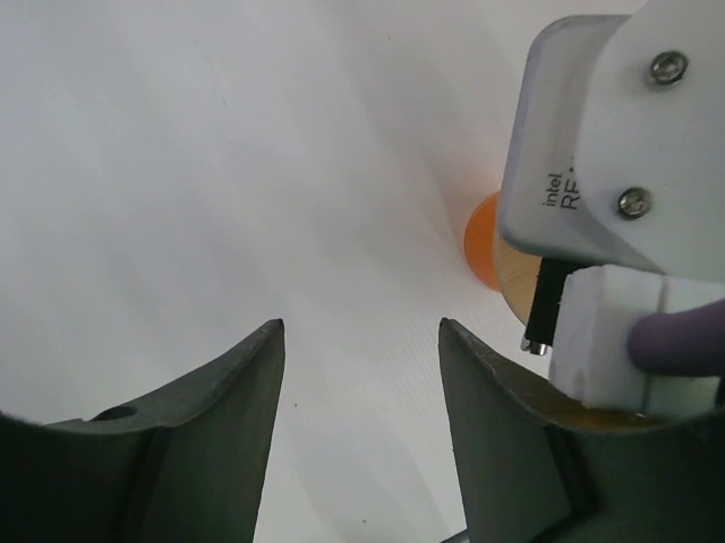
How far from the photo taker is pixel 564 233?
0.250 feet

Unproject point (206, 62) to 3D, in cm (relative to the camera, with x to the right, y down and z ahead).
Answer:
(-13.7, -17.4, 36.8)

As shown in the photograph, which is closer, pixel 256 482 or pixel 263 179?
pixel 256 482

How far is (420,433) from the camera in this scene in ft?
1.260

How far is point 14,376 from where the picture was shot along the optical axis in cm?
37.6

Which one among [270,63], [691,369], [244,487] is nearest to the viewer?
[691,369]

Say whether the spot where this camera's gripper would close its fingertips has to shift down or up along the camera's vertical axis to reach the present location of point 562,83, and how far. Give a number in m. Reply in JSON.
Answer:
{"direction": "up", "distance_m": 0.050}

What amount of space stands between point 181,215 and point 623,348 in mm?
368

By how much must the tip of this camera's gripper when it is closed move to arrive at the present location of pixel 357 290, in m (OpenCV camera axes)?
(-0.008, 0.000, 0.228)

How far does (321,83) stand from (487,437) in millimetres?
346

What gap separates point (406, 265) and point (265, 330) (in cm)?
25.5

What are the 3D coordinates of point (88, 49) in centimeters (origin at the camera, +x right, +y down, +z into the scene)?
(-23.7, -18.5, 36.6)

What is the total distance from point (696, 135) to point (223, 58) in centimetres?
38.2

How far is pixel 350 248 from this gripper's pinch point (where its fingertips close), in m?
0.230

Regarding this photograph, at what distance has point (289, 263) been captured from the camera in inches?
14.78

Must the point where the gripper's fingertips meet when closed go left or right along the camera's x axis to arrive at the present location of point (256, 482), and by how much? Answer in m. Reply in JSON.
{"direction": "left", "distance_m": 0.026}

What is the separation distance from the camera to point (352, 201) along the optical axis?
0.374 metres

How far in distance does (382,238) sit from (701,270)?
313 mm

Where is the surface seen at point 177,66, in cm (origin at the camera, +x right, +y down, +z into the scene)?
(-16.2, -17.1, 36.8)

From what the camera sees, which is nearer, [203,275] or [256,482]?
[256,482]

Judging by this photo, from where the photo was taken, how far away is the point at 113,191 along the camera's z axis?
0.371 meters

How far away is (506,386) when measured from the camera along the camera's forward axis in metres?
0.086

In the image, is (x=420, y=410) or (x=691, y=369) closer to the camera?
(x=691, y=369)

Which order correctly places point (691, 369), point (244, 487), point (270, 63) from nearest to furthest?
point (691, 369) < point (244, 487) < point (270, 63)

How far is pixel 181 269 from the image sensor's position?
37.4cm

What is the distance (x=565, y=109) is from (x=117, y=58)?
0.411 meters

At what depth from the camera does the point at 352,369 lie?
380 mm
